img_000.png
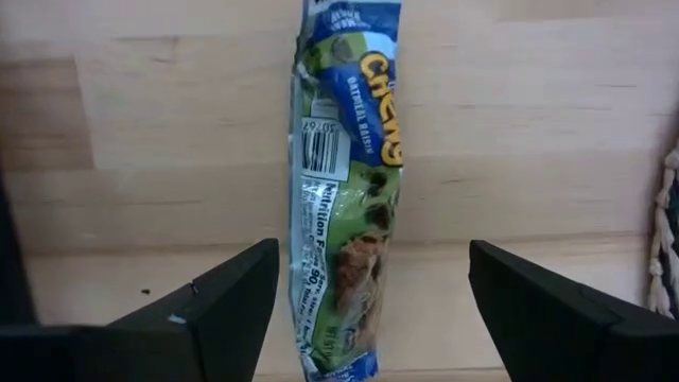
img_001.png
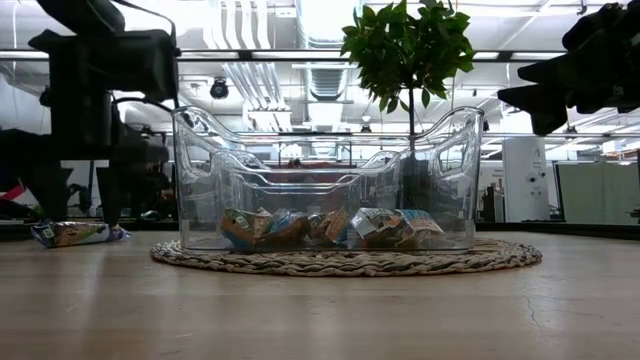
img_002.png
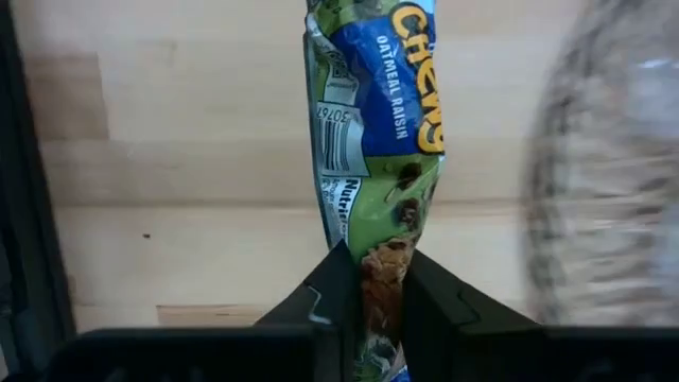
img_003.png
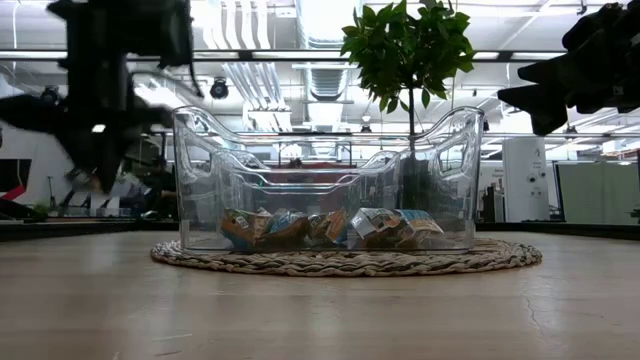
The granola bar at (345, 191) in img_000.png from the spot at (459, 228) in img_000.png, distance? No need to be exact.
~51mm
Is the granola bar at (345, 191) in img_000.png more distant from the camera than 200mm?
no
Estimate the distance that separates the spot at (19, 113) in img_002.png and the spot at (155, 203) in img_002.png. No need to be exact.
~68mm
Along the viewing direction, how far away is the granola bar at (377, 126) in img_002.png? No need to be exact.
~83mm
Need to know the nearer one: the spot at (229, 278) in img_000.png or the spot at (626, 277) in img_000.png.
the spot at (229, 278) in img_000.png
